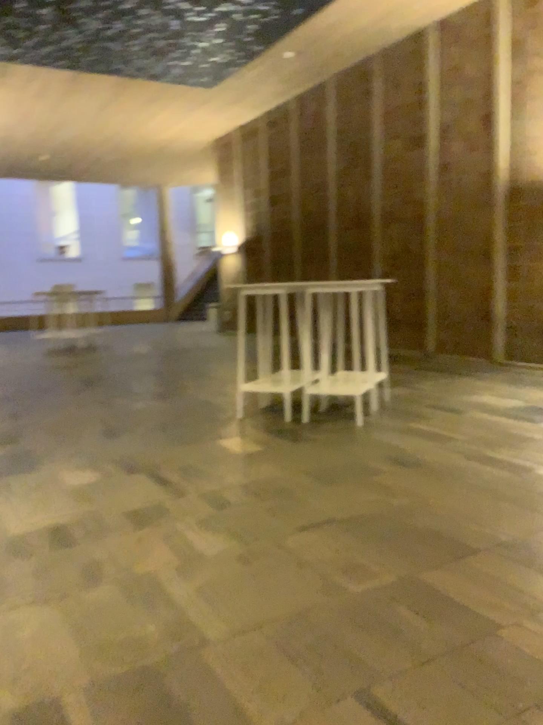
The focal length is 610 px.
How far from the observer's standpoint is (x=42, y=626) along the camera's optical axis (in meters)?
2.13

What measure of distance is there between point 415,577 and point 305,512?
0.82 metres

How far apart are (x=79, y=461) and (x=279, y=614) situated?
2.31 meters

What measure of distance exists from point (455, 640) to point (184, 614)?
934 millimetres

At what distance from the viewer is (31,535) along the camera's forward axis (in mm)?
2930

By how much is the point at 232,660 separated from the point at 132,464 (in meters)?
2.24

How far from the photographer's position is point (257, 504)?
3.25 metres

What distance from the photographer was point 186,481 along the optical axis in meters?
3.65

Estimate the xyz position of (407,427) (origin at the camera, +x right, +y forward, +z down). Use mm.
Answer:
(1079, 4793, 575)

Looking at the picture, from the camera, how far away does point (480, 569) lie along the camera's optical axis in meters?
2.45

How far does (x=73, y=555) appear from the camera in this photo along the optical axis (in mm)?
2697

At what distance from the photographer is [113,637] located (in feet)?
6.71

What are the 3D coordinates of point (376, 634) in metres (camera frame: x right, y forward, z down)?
(0.35, 2.02, 0.93)

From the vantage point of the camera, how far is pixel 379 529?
288 centimetres

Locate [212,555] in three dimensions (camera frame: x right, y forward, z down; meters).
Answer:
(-0.25, 2.66, 0.88)

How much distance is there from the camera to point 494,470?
3.70 meters
